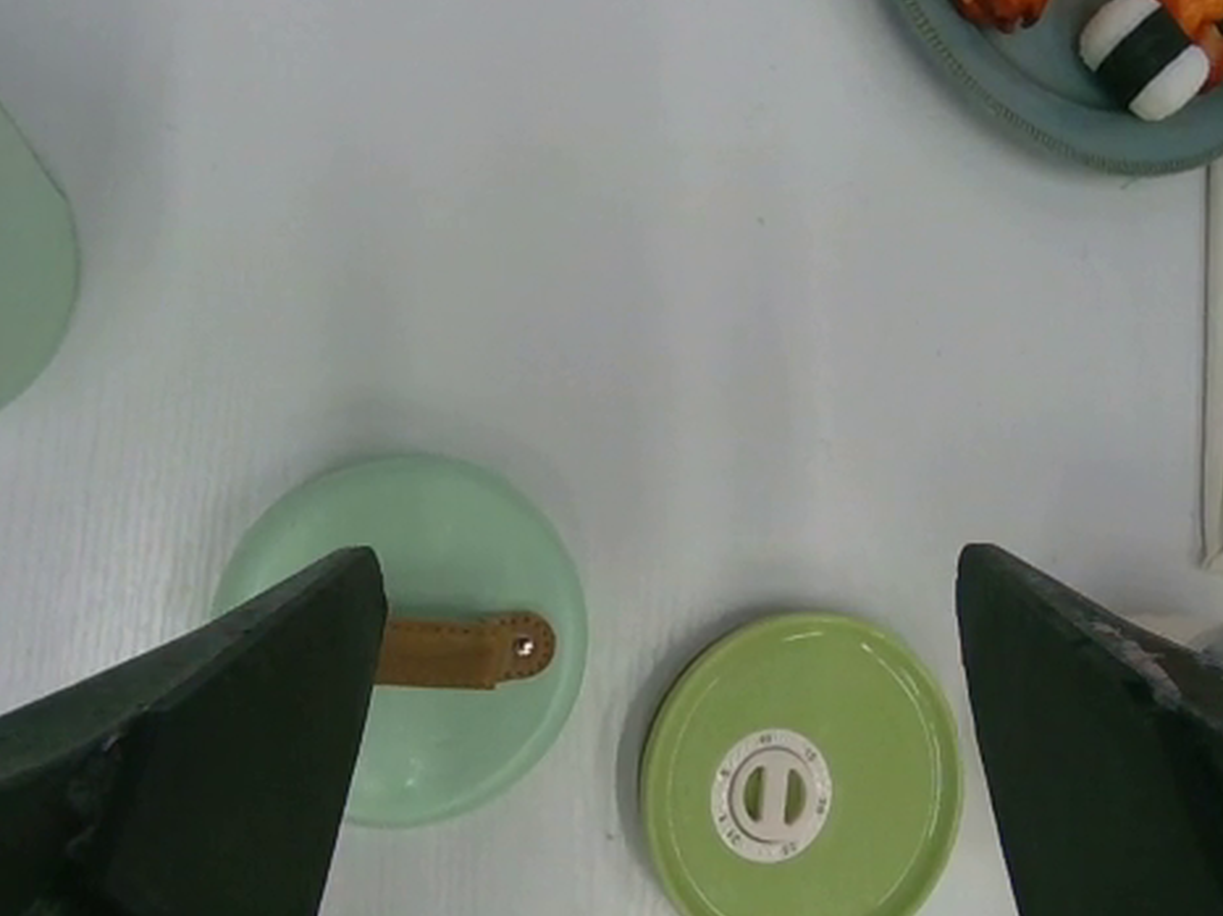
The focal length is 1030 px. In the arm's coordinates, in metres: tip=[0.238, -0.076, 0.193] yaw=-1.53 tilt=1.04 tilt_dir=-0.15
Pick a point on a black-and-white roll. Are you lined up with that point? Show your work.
Black-and-white roll: pixel (1150, 69)
Spot straight below the gripper: (499, 573)
Offset right in the image ≈ 0.235 m
Offset up in the image ≈ 0.185 m
Image right, in the arm's axes = (cos(yaw), sin(yaw)) = (cos(-1.53), sin(-1.53)) = (0.041, -0.999)
Image up, in the arm's axes = (-sin(yaw), cos(yaw)) = (0.999, 0.041)
Move = offset right × image right + offset up × image up = 0.235 × (0.041, -0.999) + 0.185 × (0.999, 0.041) = (0.194, -0.227) m
Target = tip + move = (0.238, -0.076) + (0.194, -0.227) = (0.432, -0.303) m
Distance to move = √(0.194² + (-0.227)²) = 0.299 m
Lined up (within 0.02 m)? 0.299 ≥ 0.02, so no
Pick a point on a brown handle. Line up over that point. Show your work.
Brown handle: pixel (497, 649)
Spot straight below the gripper: (499, 573)
Offset right in the image ≈ -0.003 m
Offset up in the image ≈ -0.021 m
Image right, in the arm's axes = (cos(yaw), sin(yaw)) = (cos(-1.53), sin(-1.53)) = (0.041, -0.999)
Image up, in the arm's axes = (-sin(yaw), cos(yaw)) = (0.999, 0.041)
Move = offset right × image right + offset up × image up = -0.003 × (0.041, -0.999) + (-0.021) × (0.999, 0.041) = (-0.021, 0.002) m
Target = tip + move = (0.238, -0.076) + (-0.021, 0.002) = (0.217, -0.074) m
Distance to move = √((-0.021)² + 0.002²) = 0.021 m
Already lined up (within 0.02 m)? 0.021 ≥ 0.02, so no
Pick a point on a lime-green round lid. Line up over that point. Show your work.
Lime-green round lid: pixel (801, 767)
Spot straight below the gripper: (499, 573)
Offset right in the image ≈ 0.101 m
Offset up in the image ≈ -0.064 m
Image right, in the arm's axes = (cos(yaw), sin(yaw)) = (cos(-1.53), sin(-1.53)) = (0.041, -0.999)
Image up, in the arm's axes = (-sin(yaw), cos(yaw)) = (0.999, 0.041)
Move = offset right × image right + offset up × image up = 0.101 × (0.041, -0.999) + (-0.064) × (0.999, 0.041) = (-0.060, -0.104) m
Target = tip + move = (0.238, -0.076) + (-0.060, -0.104) = (0.178, -0.180) m
Distance to move = √((-0.060)² + (-0.104)²) = 0.120 m
Already lined up (within 0.02 m)? 0.120 ≥ 0.02, so no
